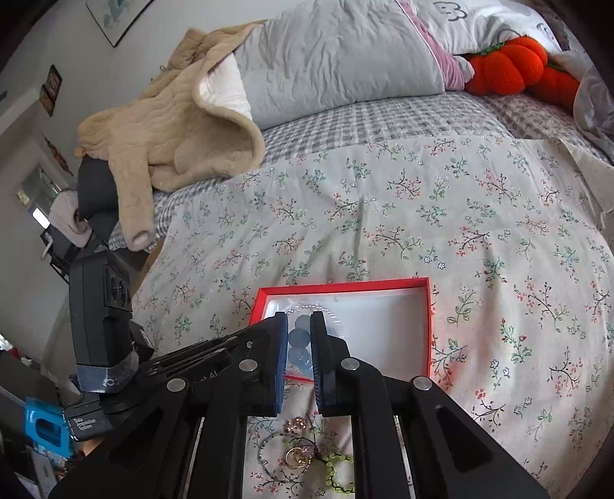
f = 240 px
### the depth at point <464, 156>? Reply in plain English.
From the viewpoint of this photo, point <464, 156> is 29.0 cm away.

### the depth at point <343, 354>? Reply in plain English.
From the viewpoint of this photo, point <343, 354> is 8.5 cm away.

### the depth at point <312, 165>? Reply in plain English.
From the viewpoint of this photo, point <312, 165> is 41.8 cm away.

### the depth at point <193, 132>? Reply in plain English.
From the viewpoint of this photo, point <193, 132> is 74.9 cm away.

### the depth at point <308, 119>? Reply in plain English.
From the viewpoint of this photo, point <308, 119> is 61.0 cm away.

